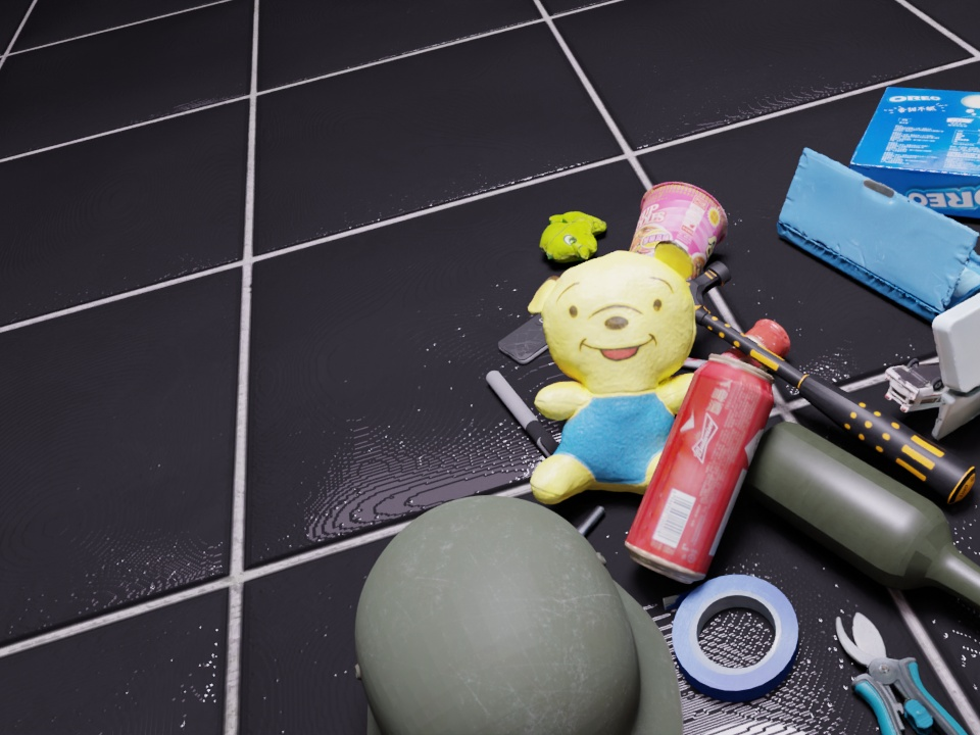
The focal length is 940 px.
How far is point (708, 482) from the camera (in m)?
0.688
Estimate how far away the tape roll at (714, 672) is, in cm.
68.1
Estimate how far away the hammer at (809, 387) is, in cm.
80.7
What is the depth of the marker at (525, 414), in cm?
88.1
